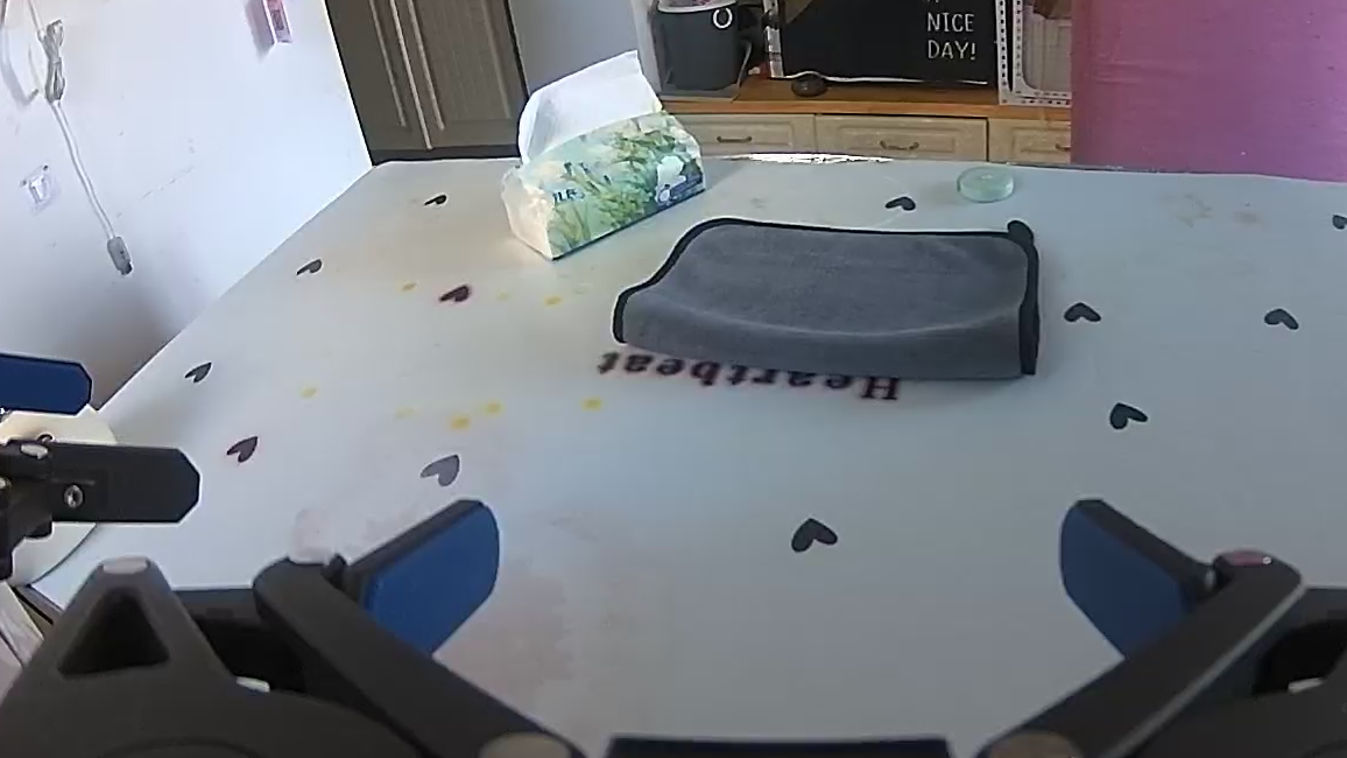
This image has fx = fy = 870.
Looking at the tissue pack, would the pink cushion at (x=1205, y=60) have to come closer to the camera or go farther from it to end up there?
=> Closer.
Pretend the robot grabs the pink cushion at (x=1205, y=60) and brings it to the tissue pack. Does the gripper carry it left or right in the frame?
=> Left.
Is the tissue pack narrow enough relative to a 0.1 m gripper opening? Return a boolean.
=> False
